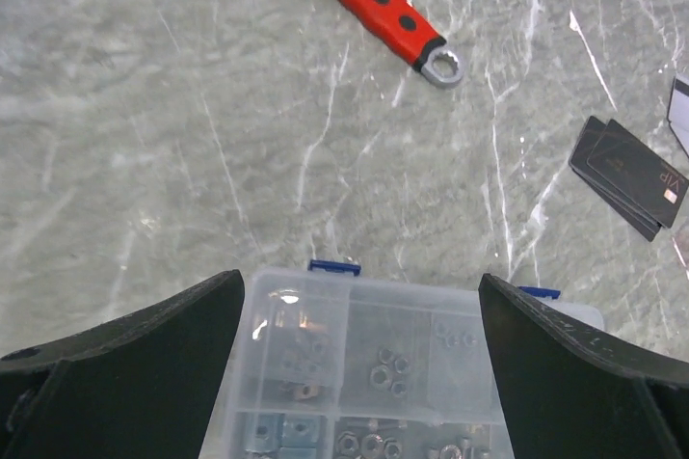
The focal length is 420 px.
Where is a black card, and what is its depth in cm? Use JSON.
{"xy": [654, 185], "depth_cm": 33.1}
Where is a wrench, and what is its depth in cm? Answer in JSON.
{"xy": [390, 18], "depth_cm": 29.8}
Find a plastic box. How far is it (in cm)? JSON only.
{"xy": [322, 317], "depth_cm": 21.3}
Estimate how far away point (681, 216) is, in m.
0.335
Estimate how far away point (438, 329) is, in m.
0.240
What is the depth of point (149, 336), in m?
0.090
